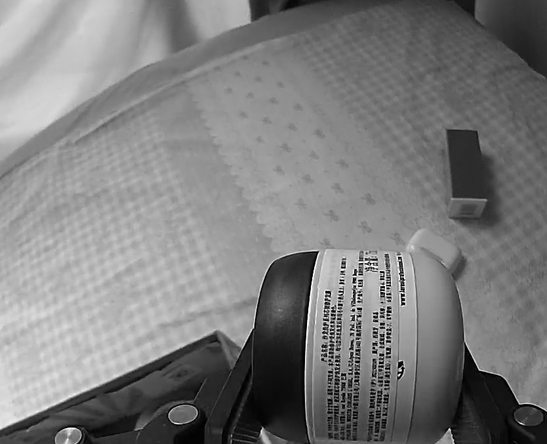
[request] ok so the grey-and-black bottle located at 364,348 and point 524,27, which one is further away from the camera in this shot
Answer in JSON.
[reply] {"result": "point 524,27"}
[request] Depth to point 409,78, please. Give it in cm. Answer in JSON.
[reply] {"result_cm": 55.8}
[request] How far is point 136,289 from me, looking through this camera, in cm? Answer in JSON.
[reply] {"result_cm": 47.5}
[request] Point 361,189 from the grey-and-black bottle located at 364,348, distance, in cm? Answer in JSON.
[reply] {"result_cm": 41.5}
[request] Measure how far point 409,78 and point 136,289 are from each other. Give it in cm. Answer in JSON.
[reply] {"result_cm": 48.3}
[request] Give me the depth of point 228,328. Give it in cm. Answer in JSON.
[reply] {"result_cm": 42.9}
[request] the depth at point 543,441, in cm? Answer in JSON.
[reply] {"result_cm": 5.6}
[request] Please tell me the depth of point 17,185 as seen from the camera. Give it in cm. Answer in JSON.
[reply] {"result_cm": 61.7}
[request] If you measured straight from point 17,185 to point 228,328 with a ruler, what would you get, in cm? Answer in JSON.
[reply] {"result_cm": 49.0}
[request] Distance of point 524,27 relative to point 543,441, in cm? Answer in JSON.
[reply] {"result_cm": 90.4}
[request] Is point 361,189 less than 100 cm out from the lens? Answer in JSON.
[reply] {"result": true}
